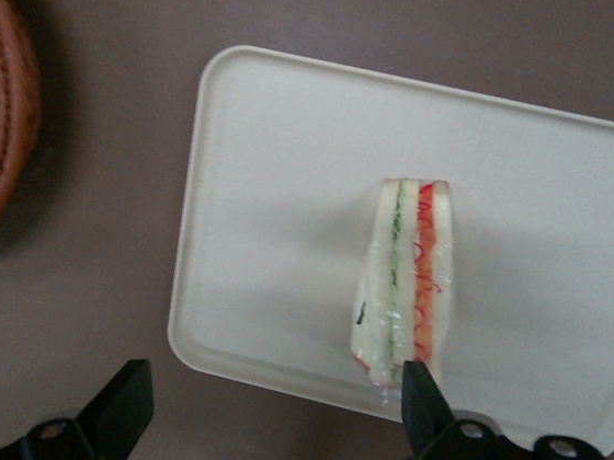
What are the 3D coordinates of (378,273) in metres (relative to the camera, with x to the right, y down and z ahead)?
(0.048, 0.029, 0.283)

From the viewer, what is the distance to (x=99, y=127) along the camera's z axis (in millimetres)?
337

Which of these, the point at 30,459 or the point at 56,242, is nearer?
the point at 30,459

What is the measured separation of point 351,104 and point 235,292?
177mm

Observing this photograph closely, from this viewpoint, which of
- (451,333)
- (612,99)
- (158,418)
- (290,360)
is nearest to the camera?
(612,99)

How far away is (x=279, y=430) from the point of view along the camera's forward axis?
15.20 inches

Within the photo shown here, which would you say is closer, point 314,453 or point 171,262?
point 171,262

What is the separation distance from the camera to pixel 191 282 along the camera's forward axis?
1.174ft

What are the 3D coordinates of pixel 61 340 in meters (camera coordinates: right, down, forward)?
(-0.225, 0.101, 0.392)

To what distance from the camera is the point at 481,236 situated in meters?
0.319

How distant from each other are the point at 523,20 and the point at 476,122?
0.072 metres

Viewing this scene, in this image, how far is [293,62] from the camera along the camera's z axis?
0.306m

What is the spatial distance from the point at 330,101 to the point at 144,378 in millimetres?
231

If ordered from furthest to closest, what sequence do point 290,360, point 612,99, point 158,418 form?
point 158,418, point 290,360, point 612,99

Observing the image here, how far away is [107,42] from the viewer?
0.320 meters

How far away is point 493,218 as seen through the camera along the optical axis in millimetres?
315

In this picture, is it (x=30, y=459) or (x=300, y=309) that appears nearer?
(x=30, y=459)

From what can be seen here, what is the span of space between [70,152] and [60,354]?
189 mm

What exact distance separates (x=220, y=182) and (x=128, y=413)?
0.225 metres

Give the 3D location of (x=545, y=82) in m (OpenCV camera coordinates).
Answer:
(0.165, -0.102, 0.290)

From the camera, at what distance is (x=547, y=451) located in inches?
3.68

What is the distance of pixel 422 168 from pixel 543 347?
17.5 centimetres

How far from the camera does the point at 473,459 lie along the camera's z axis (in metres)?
0.093
